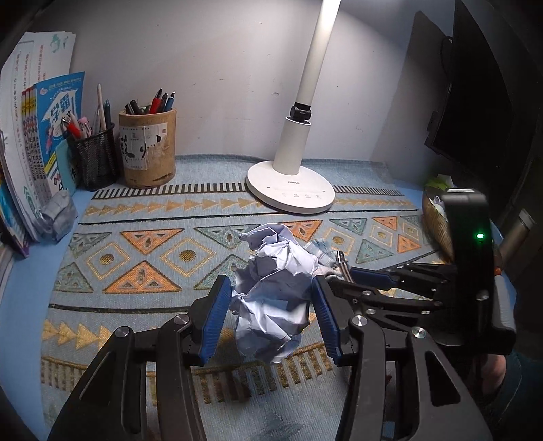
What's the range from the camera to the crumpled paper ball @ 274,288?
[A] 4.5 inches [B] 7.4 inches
[A]
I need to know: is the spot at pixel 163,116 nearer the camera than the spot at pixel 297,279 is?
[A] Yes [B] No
[B]
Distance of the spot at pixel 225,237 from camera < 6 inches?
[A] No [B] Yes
[A]
